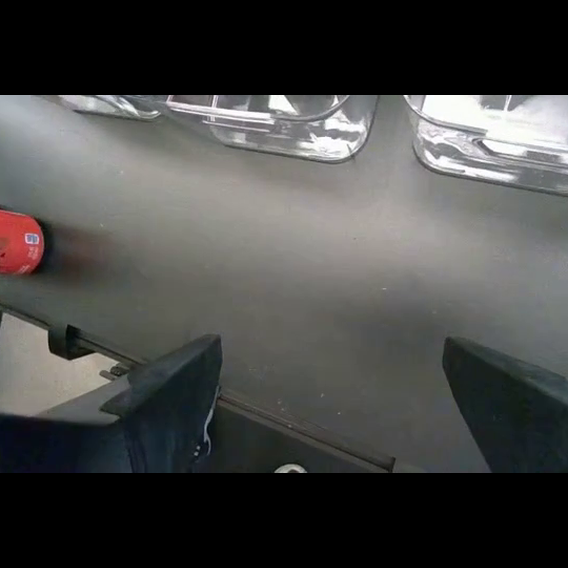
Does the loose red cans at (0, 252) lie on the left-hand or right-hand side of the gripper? left
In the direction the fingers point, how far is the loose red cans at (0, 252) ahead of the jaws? 219 mm
